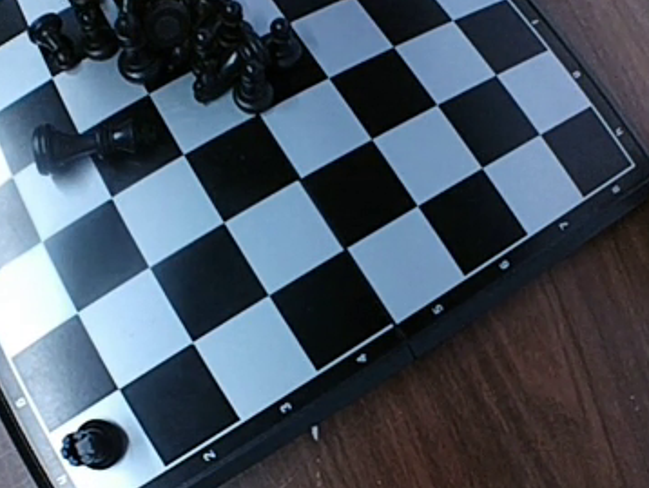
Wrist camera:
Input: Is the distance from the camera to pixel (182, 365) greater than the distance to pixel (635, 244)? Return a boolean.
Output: False
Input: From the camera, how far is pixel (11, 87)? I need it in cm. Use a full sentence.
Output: The estimated depth of pixel (11, 87) from the camera is 23.3cm.
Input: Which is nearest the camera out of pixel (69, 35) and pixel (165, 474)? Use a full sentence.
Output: Weighing pixel (69, 35) against pixel (165, 474) for camera distance, the nearer is pixel (165, 474).
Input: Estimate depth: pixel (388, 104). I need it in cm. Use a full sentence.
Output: The range from the camera to pixel (388, 104) is 24.0cm.
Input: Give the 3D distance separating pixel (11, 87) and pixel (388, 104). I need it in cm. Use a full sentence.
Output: The actual distance between pixel (11, 87) and pixel (388, 104) is close to 15.8cm.
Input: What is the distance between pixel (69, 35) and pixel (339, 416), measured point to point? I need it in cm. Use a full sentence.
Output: The estimated distance from pixel (339, 416) to pixel (69, 35) is 19.3cm.
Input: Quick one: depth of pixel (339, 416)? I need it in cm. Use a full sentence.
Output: Pixel (339, 416) has a depth from the camera of 22.2cm.
